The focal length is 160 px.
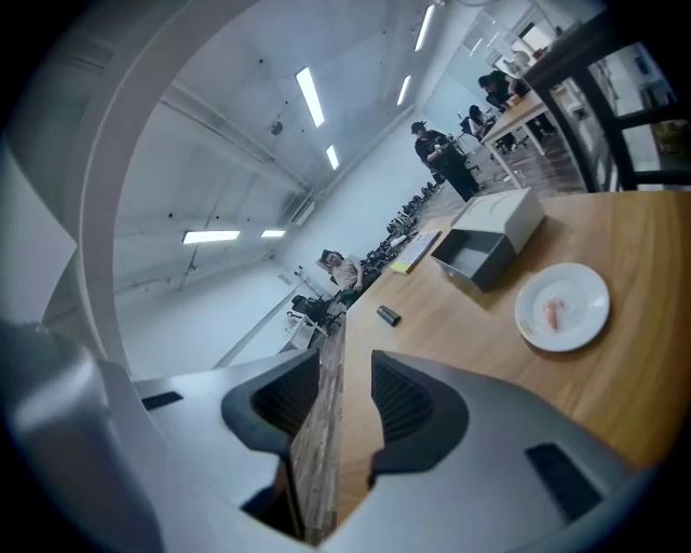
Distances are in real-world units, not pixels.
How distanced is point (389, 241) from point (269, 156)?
13.322ft

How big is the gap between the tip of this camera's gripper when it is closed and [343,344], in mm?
2792

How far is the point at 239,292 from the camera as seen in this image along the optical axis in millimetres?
3661

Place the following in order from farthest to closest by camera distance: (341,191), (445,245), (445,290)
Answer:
(341,191) → (445,245) → (445,290)

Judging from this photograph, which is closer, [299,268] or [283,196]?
[283,196]

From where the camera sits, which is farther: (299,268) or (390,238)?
(299,268)

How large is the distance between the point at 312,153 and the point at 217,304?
463.1 centimetres

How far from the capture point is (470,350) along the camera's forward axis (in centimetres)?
24.5

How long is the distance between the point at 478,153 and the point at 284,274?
755.0cm

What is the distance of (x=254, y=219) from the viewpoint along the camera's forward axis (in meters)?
3.858

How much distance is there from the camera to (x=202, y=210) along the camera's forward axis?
7.127ft

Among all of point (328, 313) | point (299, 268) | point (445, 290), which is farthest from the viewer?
point (299, 268)

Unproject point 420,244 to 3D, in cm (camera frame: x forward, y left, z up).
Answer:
(75.5, -36.2, 13.7)

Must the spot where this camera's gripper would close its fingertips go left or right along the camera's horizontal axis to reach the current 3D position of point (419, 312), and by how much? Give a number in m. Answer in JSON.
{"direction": "right", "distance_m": 0.222}

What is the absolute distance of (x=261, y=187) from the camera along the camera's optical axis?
3.276 m

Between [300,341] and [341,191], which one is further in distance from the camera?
[341,191]

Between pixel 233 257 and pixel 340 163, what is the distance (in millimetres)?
4353

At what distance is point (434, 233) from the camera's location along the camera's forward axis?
2.301 ft

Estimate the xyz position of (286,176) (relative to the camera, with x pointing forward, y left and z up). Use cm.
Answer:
(367.7, 154.5, 245.5)

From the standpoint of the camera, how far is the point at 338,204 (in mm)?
5392

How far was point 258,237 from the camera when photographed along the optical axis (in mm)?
4557

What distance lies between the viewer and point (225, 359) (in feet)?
7.392

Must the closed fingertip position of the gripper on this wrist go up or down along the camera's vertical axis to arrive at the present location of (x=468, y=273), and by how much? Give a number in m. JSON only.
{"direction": "up", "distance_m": 0.049}

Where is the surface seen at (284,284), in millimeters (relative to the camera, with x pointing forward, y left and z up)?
(5470, 2187, -426)

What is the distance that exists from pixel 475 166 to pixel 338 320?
4.828 meters

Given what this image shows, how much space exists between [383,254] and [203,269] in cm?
413.1

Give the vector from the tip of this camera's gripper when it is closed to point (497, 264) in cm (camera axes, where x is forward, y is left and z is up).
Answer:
(17.4, -33.5, 7.1)
